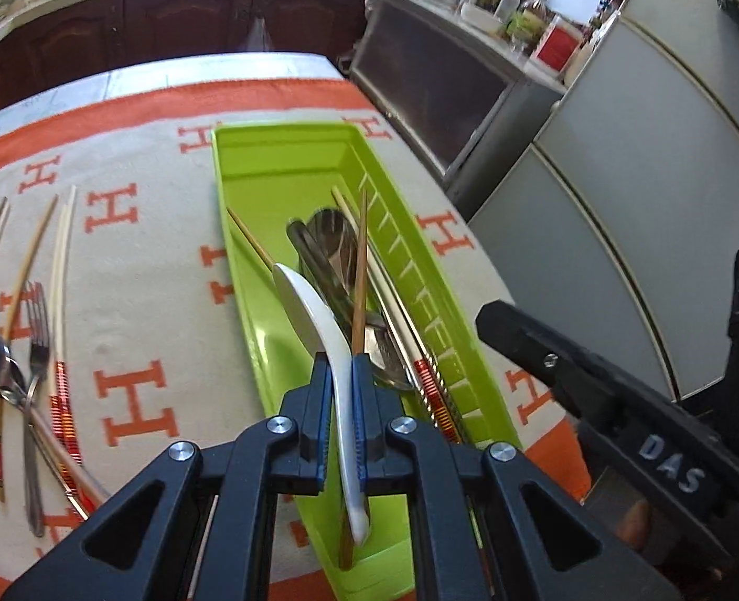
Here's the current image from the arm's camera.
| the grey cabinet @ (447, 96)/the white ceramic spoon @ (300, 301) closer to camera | the white ceramic spoon |
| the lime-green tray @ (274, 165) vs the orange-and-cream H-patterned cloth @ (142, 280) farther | the lime-green tray |
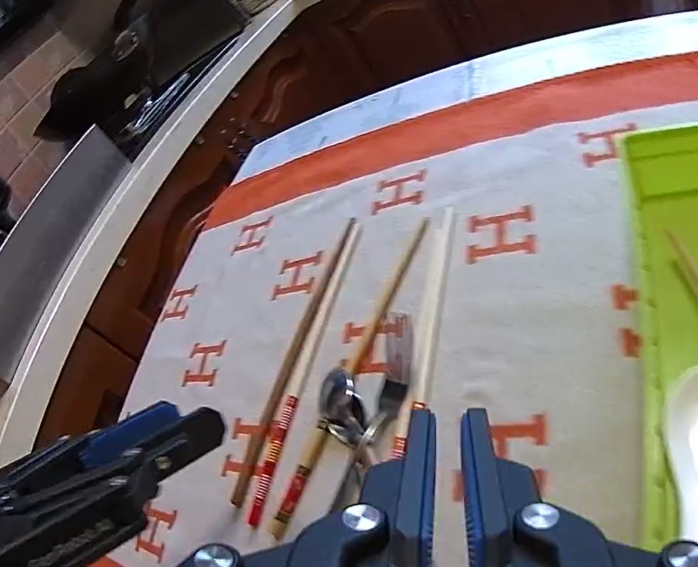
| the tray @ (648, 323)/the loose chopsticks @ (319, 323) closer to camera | the tray |
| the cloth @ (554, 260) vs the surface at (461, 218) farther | the surface at (461, 218) |
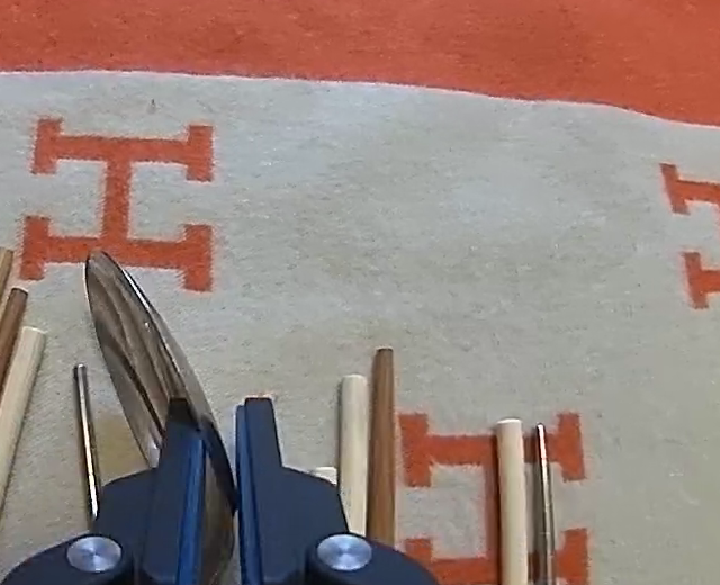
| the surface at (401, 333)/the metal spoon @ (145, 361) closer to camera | the metal spoon @ (145, 361) |
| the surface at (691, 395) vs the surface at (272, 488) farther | the surface at (691, 395) |
